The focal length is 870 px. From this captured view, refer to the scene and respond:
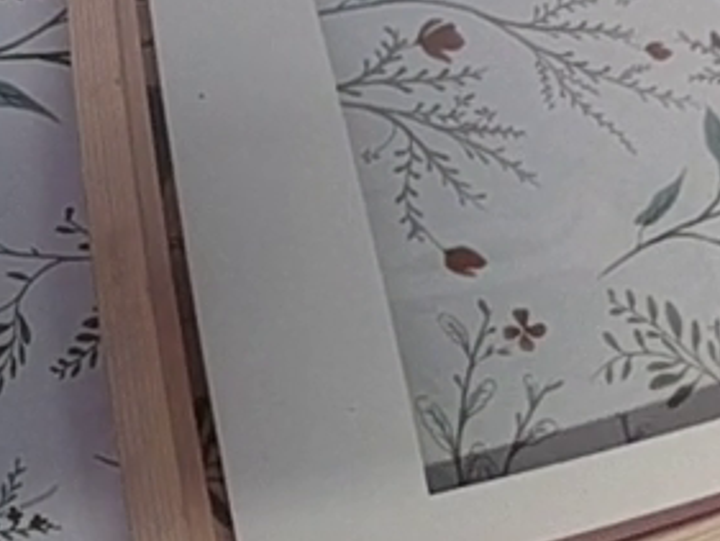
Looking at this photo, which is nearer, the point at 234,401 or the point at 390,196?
the point at 234,401

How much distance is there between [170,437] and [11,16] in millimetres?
144

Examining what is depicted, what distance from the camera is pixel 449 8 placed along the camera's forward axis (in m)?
0.278

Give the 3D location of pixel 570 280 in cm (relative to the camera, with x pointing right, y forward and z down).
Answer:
(6.2, 25.4, 0.3)

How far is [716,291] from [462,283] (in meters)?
0.085

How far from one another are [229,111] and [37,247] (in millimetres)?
69

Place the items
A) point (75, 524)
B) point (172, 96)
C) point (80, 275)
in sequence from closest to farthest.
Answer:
1. point (75, 524)
2. point (80, 275)
3. point (172, 96)

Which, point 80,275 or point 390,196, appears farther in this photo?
point 390,196

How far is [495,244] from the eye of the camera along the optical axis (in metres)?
0.254

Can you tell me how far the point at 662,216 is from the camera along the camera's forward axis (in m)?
0.267

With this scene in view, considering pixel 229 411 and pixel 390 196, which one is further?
pixel 390 196

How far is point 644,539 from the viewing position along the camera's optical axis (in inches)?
8.56

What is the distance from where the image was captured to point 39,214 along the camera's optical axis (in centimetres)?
23.4

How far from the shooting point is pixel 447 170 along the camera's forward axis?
0.259 metres

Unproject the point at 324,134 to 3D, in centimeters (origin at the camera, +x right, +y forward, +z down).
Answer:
(-1.1, 25.6, -4.0)

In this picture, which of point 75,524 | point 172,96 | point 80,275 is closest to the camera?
point 75,524

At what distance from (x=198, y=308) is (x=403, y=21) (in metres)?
0.115

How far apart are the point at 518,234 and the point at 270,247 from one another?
0.241 ft

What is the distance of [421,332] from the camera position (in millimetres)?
242

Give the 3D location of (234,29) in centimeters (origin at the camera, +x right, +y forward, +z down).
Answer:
(-3.9, 26.2, -7.5)

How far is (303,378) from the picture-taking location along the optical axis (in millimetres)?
231

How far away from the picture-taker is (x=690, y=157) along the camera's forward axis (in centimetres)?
27.6

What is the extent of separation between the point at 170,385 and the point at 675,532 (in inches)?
5.44
